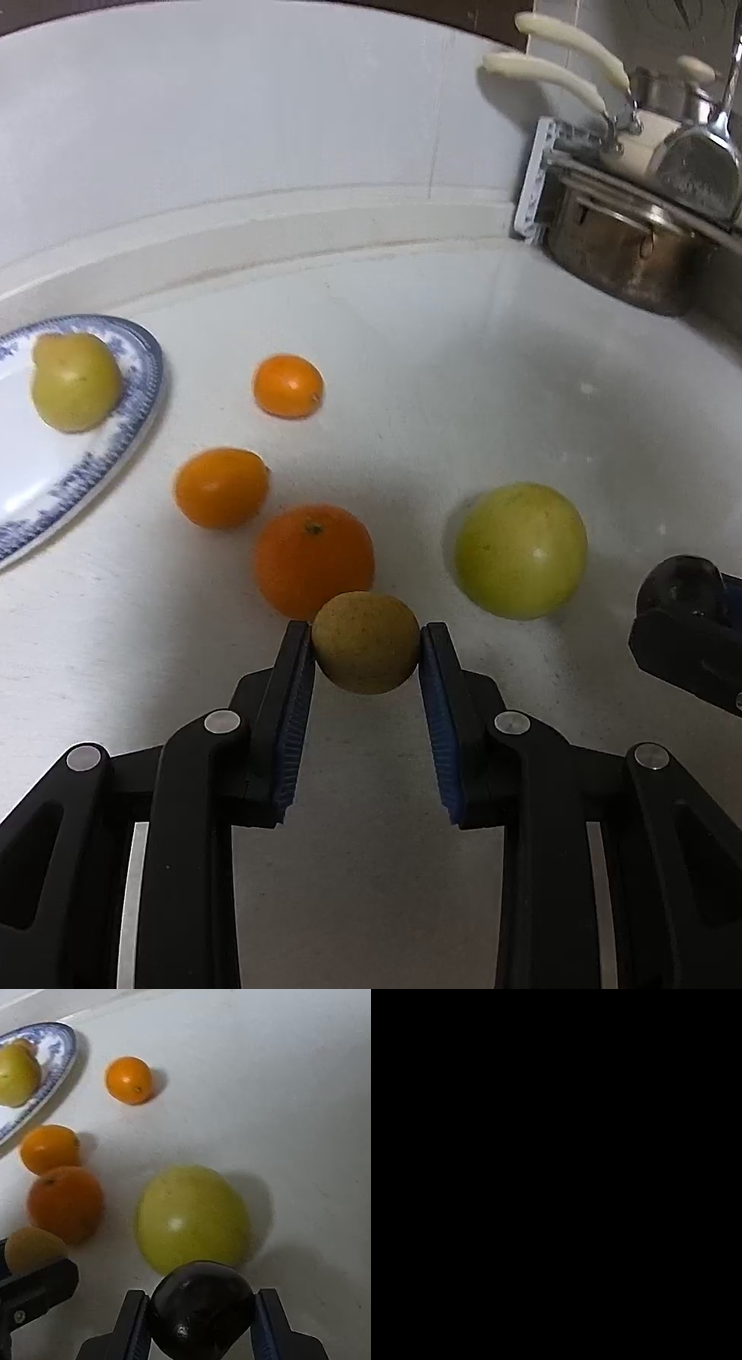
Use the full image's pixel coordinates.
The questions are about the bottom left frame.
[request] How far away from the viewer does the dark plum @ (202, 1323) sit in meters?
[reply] 0.106
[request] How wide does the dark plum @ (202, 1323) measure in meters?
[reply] 0.031
